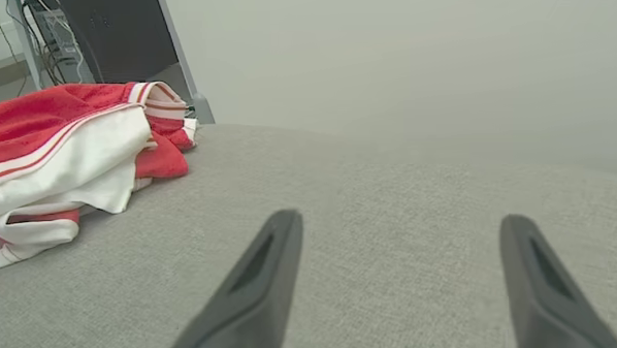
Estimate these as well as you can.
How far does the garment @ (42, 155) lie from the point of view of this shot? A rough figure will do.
17in
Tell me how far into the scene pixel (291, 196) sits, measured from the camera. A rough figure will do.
16in
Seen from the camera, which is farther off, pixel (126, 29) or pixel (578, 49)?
pixel (126, 29)
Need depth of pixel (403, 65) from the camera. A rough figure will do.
30in
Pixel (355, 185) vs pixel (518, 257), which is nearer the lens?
pixel (518, 257)
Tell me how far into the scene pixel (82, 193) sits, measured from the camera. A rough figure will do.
17in
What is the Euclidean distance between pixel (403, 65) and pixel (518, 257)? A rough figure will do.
28in
